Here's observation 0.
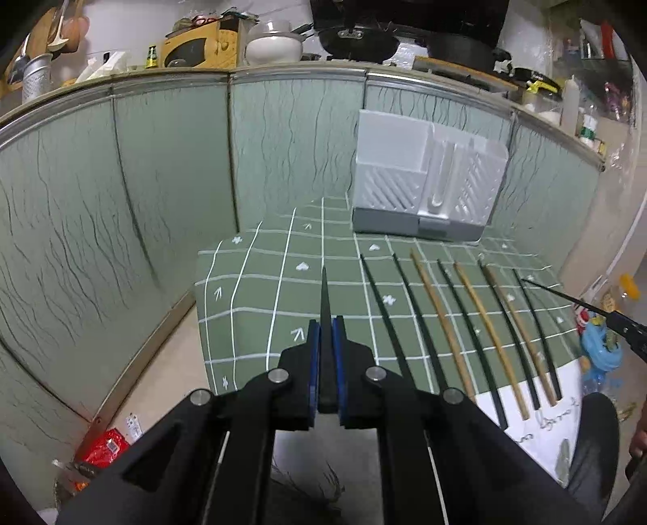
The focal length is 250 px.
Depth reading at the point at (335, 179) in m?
0.753
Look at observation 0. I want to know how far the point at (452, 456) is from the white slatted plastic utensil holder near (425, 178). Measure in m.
0.349
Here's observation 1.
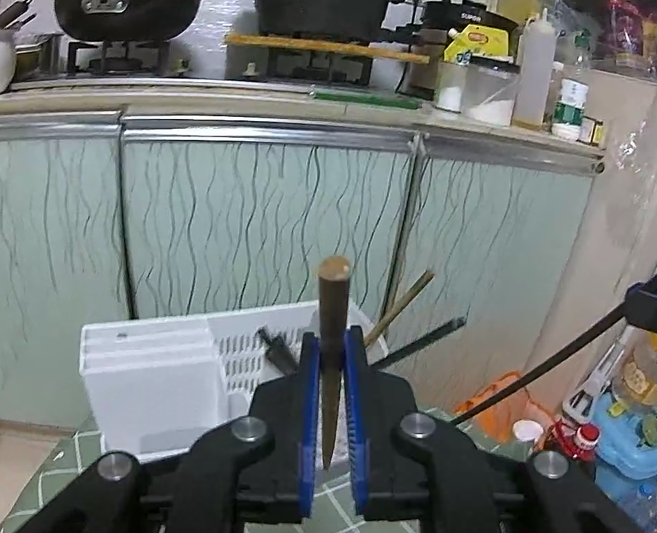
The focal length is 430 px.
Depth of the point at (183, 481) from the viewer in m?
0.065
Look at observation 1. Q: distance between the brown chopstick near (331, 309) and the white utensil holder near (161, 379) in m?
0.232
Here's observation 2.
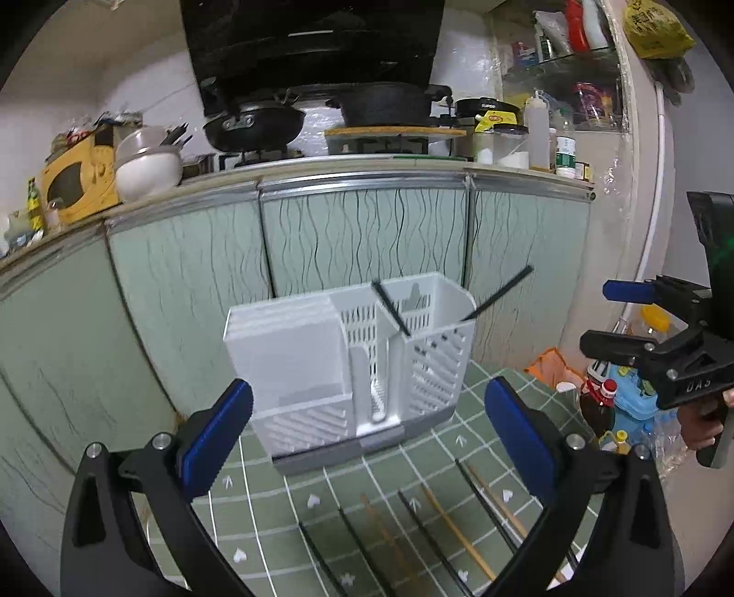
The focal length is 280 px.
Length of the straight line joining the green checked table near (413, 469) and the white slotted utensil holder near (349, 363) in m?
0.161
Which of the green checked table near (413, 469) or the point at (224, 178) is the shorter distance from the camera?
green checked table near (413, 469)
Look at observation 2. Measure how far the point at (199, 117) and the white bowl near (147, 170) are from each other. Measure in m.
0.625
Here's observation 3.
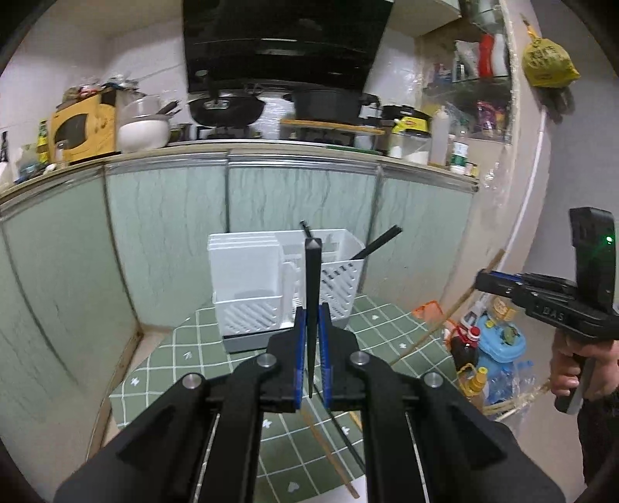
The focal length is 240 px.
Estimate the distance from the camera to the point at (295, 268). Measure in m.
0.347
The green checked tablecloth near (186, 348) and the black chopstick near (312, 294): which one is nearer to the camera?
black chopstick
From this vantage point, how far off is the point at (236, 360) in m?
0.356
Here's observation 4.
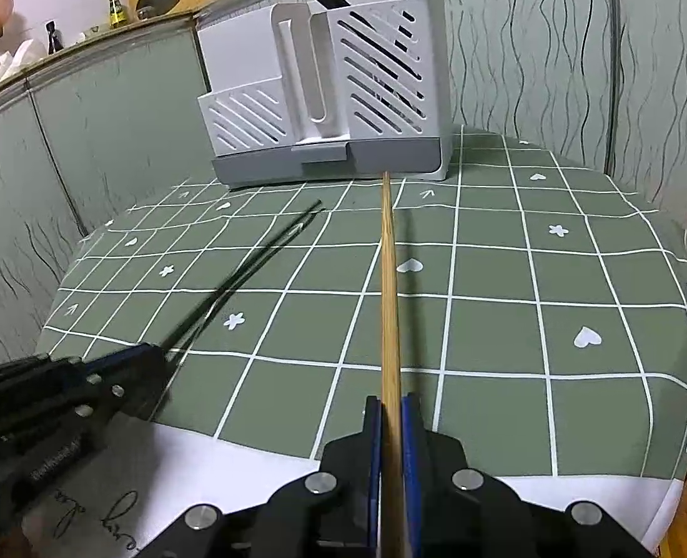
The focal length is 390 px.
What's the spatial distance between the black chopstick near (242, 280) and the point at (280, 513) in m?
0.199
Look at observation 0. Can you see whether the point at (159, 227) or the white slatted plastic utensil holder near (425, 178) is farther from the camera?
point at (159, 227)
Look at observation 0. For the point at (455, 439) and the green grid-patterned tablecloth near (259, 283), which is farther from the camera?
green grid-patterned tablecloth near (259, 283)
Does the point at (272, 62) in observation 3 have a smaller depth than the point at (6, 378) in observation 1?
nope
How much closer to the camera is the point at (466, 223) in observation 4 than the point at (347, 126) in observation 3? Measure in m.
0.503
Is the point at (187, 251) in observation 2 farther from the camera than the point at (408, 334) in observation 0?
yep
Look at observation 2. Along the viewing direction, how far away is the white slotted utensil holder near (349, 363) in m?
0.246
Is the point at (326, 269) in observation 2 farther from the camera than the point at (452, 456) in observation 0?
yep
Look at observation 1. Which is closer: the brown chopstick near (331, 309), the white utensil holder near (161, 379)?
brown chopstick
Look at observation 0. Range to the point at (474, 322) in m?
0.246
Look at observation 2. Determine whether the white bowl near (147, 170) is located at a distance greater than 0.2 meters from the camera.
yep
